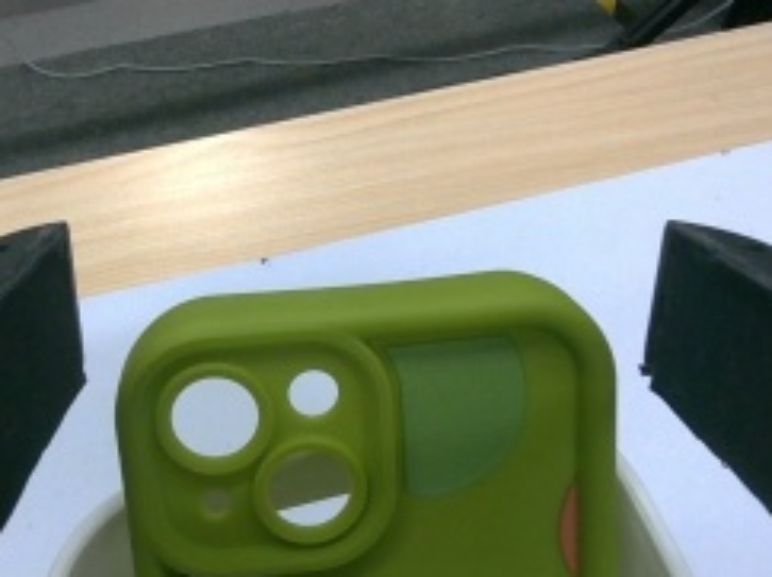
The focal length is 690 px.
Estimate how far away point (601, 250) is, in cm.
26.8
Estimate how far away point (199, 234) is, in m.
0.31
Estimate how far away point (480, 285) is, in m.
0.10
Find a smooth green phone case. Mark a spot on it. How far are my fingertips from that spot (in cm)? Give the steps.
Where the fingertips would meet: at (366, 254), depth ≈ 11.4 cm
Smooth green phone case: at (368, 425), depth ≈ 10.2 cm
Ahead = object depth - fingertip depth = 10.2 - 11.4 = -1.2 cm
Right of the fingertips ≈ -0.1 cm
Down from the fingertips ≈ 2.4 cm
Straight-line distance = sqrt(ahead^2 + right^2 + down^2) = sqrt((-1.2)^2 + (-0.1)^2 + 2.4^2) = 2.7 cm
